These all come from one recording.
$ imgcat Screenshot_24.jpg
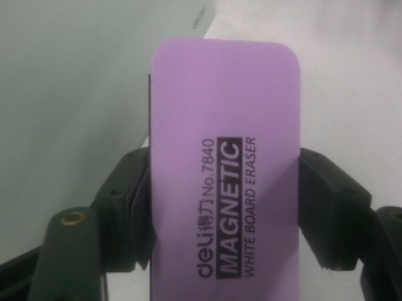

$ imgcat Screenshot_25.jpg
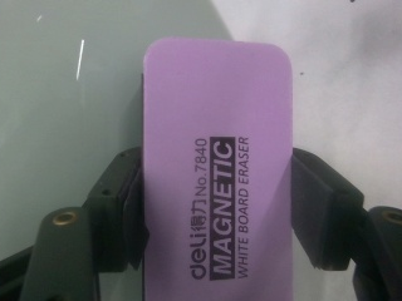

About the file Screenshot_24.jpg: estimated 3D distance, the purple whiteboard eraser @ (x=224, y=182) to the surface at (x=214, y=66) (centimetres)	3.5
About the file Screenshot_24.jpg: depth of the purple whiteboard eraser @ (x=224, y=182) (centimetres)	7.8
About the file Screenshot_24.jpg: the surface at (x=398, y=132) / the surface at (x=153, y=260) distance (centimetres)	19.5
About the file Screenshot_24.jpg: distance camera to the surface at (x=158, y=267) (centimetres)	7.4
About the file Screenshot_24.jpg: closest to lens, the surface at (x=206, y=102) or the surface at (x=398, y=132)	surface at (x=206, y=102)
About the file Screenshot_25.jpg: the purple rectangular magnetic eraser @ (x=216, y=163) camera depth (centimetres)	7.7
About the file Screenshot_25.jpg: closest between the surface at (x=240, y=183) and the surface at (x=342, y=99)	surface at (x=240, y=183)
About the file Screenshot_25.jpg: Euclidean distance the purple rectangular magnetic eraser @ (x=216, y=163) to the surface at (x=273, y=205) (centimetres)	2.1
